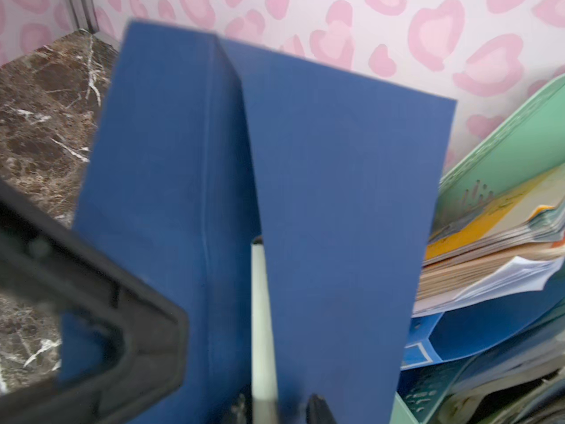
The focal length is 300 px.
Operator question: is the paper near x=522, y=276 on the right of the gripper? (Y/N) Y
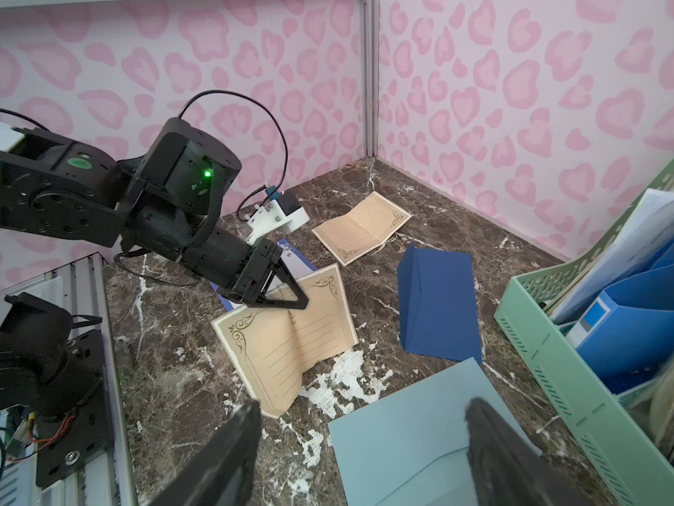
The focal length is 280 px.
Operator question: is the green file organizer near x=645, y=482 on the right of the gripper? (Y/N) Y
